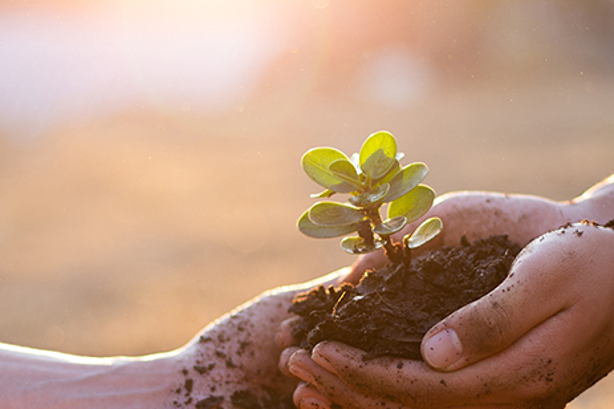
Input: What's the depth to the dark soil clump at (402,298)?
Output: Estimated at 22.8 inches.
Input: How far is point (368,319) from me, looking through this camera?
Output: I'd estimate 22.0 inches.
Input: Quick one: depth of point (483,355)?
Output: Depth: 20.4 inches.
Input: i need the depth for point (422,377)
Output: Depth: 20.8 inches.
Input: Estimate depth: point (368,333).
Output: 21.8 inches.
Input: What distance is there between the dark soil clump at (402,298) and point (483,355)?
Output: I get 2.9 inches.
Input: Q: distance between point (368,333) and point (368,319)?
Output: My estimate is 0.3 inches.
